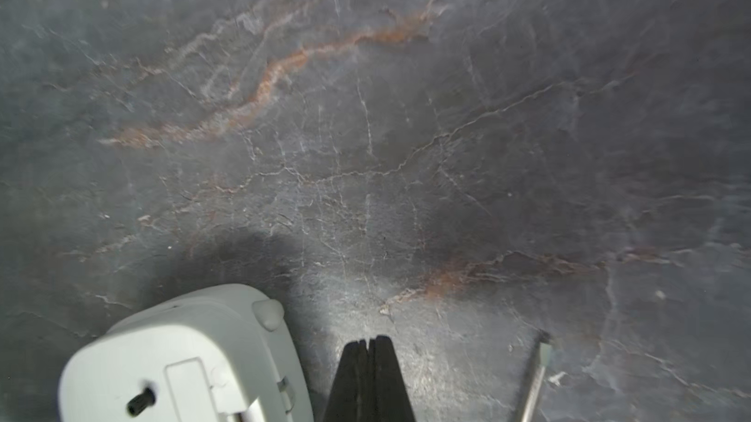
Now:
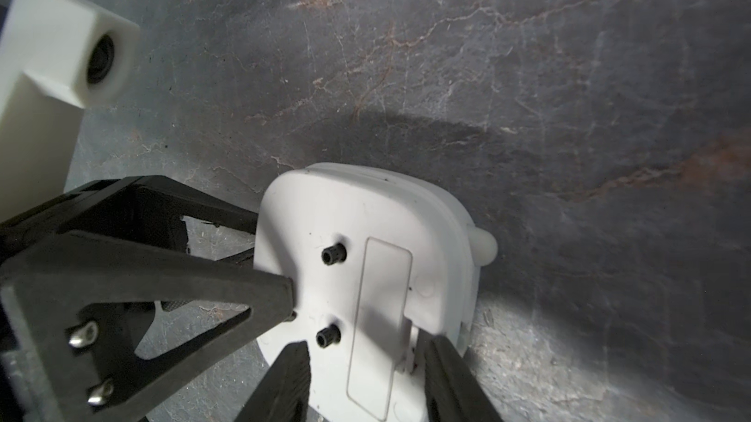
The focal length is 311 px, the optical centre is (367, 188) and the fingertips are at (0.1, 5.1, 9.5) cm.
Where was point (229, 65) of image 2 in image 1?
[28, 196]
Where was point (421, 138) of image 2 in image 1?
[252, 272]
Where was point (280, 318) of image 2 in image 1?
out of view
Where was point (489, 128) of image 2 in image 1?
[305, 263]
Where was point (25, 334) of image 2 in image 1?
out of view
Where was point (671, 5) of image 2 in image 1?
[403, 181]
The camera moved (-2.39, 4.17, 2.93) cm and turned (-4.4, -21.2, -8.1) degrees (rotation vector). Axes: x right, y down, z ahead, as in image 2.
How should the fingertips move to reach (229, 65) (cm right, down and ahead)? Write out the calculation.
Same point in image 1: (28, 196)
Lens distortion: small, but non-square pixels can throw off triangulation
Depth by eye ≈ 20.5 cm
Right of the camera ≈ -9.1 cm
Down from the camera ≈ -7.6 cm
From the fingertips = (right, down, depth) − fingertips = (-9.1, -7.6, 20.5) − (0.1, 5.1, 9.5) = (-9.2, -12.7, 11.0) cm
Between the fingers? no
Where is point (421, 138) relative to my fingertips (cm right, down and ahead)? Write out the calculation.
Same point in image 1: (252, 272)
Lens distortion: small, but non-square pixels can throw off triangulation
Depth by eye ≈ 13.4 cm
Right of the camera ≈ 2.3 cm
Down from the camera ≈ -2.0 cm
From the fingertips = (right, down, depth) − fingertips = (2.3, -2.0, 13.4) − (0.1, 5.1, 9.5) = (2.2, -7.1, 3.9) cm
Between the fingers? no
